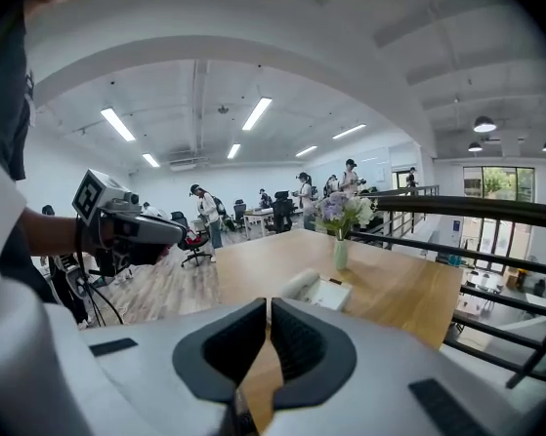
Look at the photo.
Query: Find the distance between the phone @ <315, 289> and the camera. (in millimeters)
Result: About 385 mm.
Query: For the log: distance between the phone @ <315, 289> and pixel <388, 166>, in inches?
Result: About 213.9 in.
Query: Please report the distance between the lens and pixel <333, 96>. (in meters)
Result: About 2.973 m.
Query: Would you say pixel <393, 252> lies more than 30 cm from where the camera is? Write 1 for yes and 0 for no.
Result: 1
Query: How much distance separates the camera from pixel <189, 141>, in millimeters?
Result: About 4002 mm.
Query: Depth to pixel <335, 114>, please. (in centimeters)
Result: About 376.7 cm.
